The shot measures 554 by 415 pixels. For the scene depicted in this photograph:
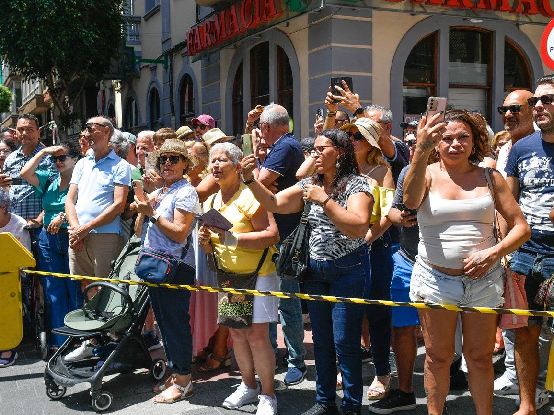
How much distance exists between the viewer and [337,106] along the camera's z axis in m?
4.79

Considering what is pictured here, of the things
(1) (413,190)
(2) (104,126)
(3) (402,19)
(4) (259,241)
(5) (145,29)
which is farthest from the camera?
(5) (145,29)

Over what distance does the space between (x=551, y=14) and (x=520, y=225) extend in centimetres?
878

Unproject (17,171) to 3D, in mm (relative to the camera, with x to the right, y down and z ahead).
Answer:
(-2673, -375, 5992)

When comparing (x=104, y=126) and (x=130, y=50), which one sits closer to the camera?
(x=104, y=126)

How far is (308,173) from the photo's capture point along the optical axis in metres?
4.33

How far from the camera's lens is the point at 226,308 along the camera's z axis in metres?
3.94

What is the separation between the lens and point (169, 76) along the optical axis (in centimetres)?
1649

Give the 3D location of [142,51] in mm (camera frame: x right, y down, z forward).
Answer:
(-4391, -5089, 18979)

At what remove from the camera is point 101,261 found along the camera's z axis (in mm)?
5369

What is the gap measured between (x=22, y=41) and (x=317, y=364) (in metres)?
15.6

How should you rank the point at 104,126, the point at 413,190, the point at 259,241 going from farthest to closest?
the point at 104,126 → the point at 259,241 → the point at 413,190

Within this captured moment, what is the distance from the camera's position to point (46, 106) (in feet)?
107

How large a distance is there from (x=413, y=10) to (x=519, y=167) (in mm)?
6754

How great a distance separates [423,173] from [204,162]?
8.31 ft

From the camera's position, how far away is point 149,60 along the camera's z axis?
16.7m

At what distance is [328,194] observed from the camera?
365 cm

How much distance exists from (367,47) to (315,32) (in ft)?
3.05

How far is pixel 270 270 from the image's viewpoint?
408cm

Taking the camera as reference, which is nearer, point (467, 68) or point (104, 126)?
point (104, 126)

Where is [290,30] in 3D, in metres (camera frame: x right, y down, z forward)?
(0.24, -3.25, 10.66)

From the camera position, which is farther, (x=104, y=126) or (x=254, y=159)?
(x=104, y=126)

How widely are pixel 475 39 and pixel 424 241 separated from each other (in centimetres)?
849
